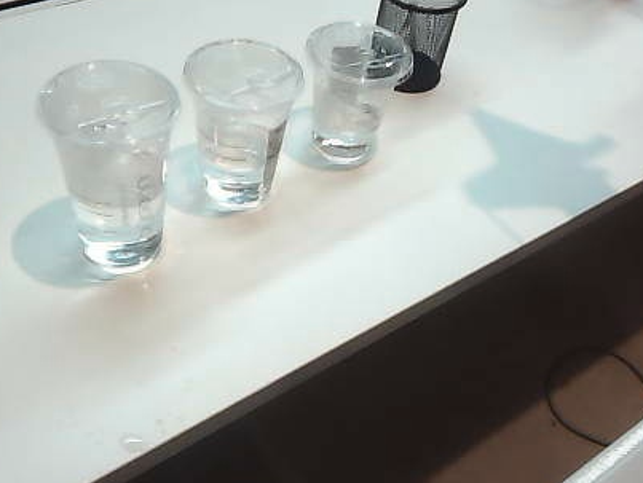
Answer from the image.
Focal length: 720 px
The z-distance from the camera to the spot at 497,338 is 1.56 metres.
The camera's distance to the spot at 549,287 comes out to 1.68 metres.
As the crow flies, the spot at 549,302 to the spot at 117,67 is 1.34 metres.
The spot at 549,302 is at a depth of 1.65 metres.
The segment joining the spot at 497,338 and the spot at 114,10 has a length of 1.06 metres.
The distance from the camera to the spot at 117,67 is 0.51 metres.
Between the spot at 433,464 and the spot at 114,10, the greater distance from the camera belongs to the spot at 433,464.
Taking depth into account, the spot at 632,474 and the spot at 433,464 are 0.85 metres apart.
